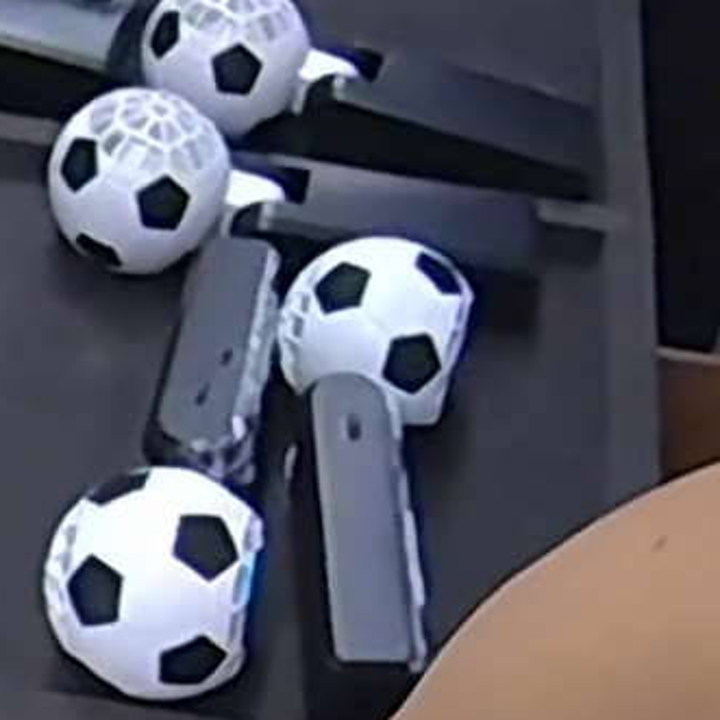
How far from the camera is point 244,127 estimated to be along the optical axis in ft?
2.244

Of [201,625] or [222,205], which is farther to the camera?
[222,205]

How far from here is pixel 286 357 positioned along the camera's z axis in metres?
0.570

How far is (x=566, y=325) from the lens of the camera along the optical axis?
2.107 feet

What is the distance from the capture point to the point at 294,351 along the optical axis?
56.4 cm

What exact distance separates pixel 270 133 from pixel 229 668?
25.7 cm

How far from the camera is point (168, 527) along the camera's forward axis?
460 mm

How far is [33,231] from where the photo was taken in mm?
631

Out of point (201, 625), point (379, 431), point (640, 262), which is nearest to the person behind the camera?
point (201, 625)

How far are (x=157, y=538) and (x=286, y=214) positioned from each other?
18.6cm

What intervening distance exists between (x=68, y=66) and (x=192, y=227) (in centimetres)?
11.0

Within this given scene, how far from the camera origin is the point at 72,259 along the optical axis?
2.040ft

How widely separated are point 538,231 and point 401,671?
0.236m

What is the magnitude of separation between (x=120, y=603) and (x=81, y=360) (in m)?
0.148

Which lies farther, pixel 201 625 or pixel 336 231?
pixel 336 231

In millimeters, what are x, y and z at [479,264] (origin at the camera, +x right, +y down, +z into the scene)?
(42, -34, 627)

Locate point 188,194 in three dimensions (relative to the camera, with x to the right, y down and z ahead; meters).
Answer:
(-0.059, -0.057, 0.601)

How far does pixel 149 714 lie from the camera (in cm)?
47.0

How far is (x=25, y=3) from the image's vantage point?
0.687 metres

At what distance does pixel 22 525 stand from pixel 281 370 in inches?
3.98

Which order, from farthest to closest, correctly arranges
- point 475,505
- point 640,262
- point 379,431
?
1. point 640,262
2. point 475,505
3. point 379,431

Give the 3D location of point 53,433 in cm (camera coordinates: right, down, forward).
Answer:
(-10.0, 2.4, 56.0)
